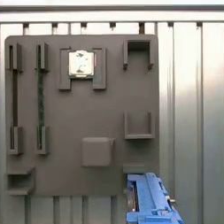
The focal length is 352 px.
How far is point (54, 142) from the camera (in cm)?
47.4
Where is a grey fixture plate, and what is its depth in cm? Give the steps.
Pixel: (81, 115)
Edges: (80, 35), (85, 199)
Span in pixels = sqrt((85 - 80)^2 + (199 - 35)^2) = 164 px
Actual span ≈ 22.4 cm
Depth = focal length * actual span / span in pixels = 352 * 22.4 / 164 = 48.1 cm
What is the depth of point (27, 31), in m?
0.48
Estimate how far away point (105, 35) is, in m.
0.47
